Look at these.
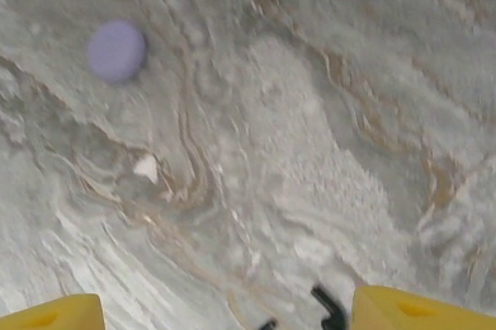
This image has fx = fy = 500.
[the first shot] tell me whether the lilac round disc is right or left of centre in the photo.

left

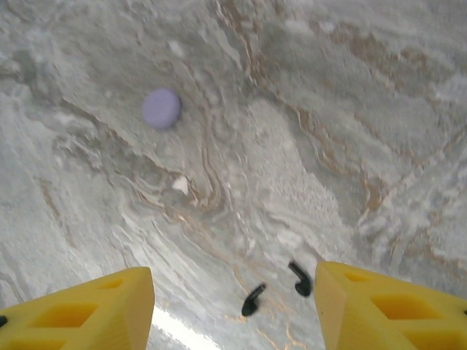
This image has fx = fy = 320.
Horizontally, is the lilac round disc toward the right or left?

left

